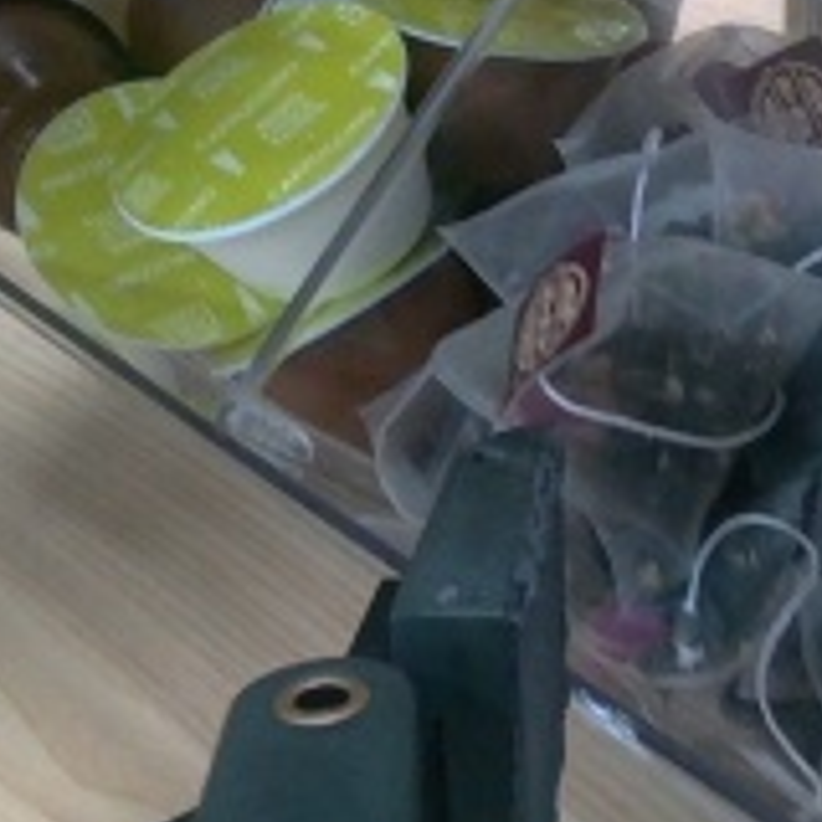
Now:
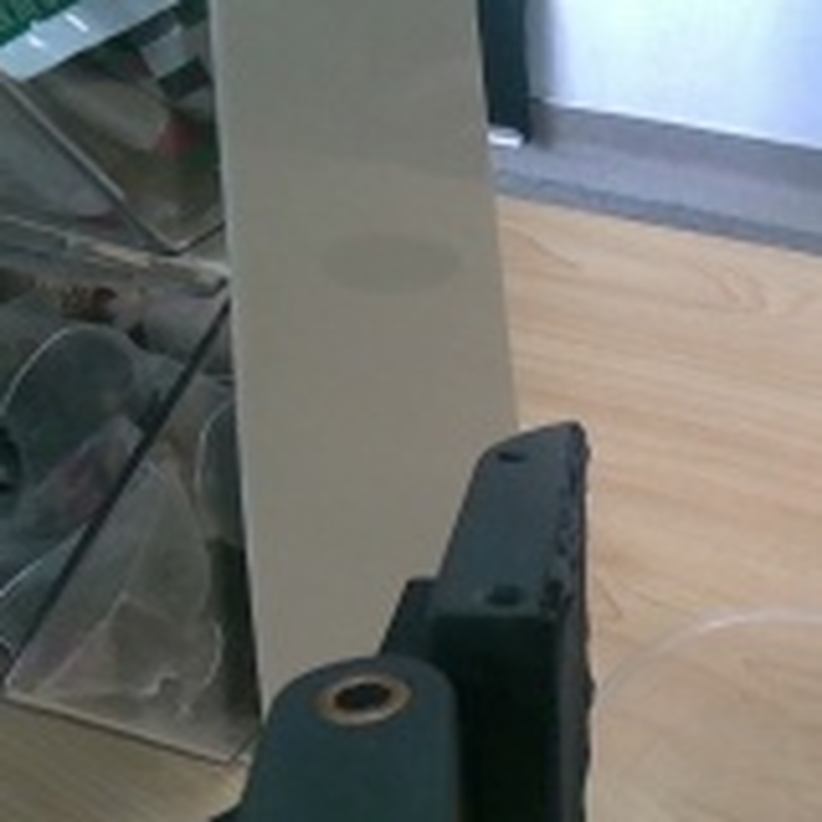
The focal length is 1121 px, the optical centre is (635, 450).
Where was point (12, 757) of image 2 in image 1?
out of view
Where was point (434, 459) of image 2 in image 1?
out of view
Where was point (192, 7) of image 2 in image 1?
out of view
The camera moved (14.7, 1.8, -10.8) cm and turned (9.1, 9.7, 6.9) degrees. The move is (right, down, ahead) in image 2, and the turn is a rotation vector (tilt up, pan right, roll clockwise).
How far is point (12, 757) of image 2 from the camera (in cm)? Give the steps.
Match in image 1: out of view, so can't triangulate
Depth by eye ≈ 28.7 cm
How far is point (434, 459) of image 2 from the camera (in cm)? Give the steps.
Match in image 1: out of view, so can't triangulate
Depth by eye ≈ 31.1 cm
